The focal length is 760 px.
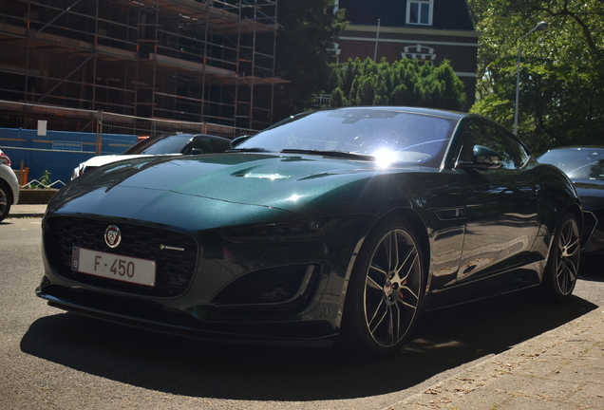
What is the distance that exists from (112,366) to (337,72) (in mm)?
38910

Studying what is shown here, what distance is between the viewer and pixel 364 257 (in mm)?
3744

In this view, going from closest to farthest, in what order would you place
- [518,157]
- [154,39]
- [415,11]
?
[518,157]
[154,39]
[415,11]

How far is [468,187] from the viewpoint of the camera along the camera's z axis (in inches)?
187

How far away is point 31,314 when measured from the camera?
459 centimetres

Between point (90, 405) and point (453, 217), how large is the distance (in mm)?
2388

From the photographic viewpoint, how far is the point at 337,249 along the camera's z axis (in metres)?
3.60

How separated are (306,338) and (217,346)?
699 mm

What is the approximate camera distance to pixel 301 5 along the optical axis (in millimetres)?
39156

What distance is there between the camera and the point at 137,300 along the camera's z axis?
143 inches

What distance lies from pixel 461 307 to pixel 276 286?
2.68 meters

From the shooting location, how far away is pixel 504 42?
3678 centimetres

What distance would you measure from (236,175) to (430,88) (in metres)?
35.0

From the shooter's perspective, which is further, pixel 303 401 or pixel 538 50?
pixel 538 50

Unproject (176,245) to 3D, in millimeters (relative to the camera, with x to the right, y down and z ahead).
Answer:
(-591, 190, 3572)

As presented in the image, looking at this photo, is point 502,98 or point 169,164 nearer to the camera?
point 169,164

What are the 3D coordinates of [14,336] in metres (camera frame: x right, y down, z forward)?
(-1.52, 0.70, 4.03)

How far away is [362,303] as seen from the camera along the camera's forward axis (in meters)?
3.74

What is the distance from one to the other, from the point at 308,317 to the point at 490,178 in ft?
6.78

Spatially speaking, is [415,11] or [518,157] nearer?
[518,157]

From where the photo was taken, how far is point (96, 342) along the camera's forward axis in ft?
13.0

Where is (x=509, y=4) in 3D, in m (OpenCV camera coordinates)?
(8.72, -8.44, 31.94)

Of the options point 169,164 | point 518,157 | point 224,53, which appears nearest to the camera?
point 169,164
